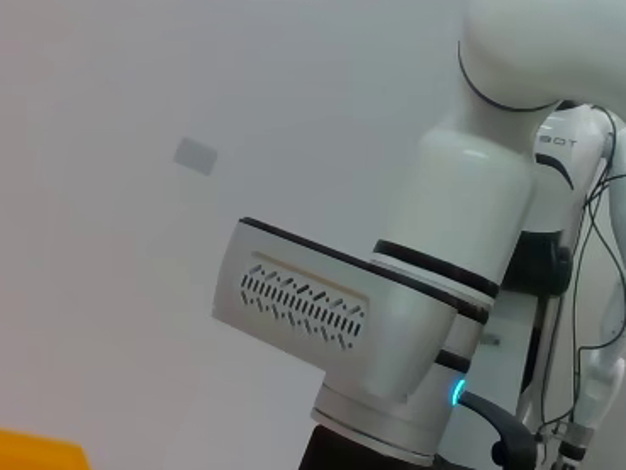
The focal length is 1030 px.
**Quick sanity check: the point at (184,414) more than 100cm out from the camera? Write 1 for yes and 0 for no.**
0

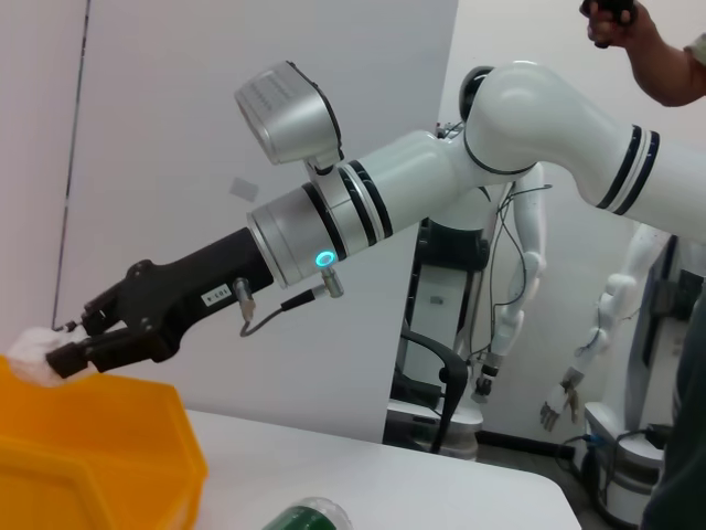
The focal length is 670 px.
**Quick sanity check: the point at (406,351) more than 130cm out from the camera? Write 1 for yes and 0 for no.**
1

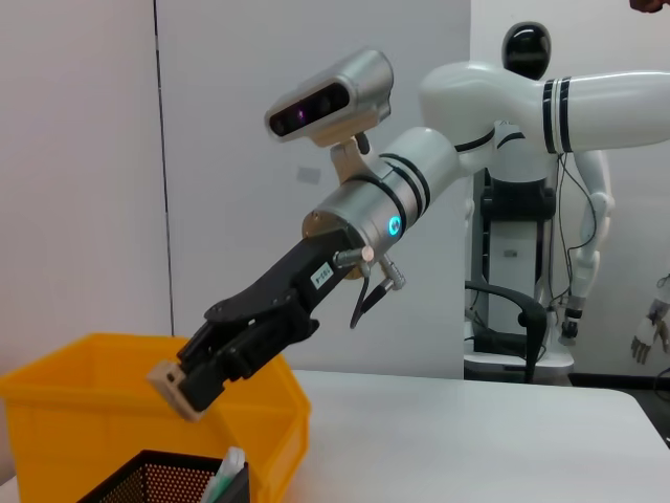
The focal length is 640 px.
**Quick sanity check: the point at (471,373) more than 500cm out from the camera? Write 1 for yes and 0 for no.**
0

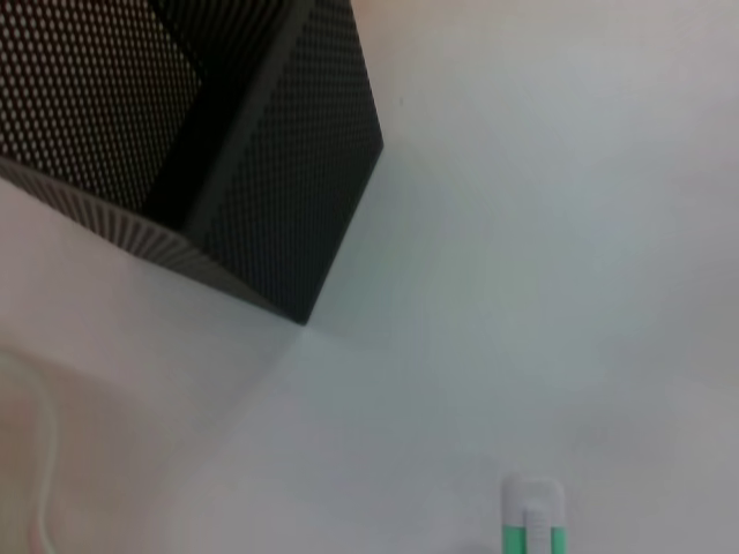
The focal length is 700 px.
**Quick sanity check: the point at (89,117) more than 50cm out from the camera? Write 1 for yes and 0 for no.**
0

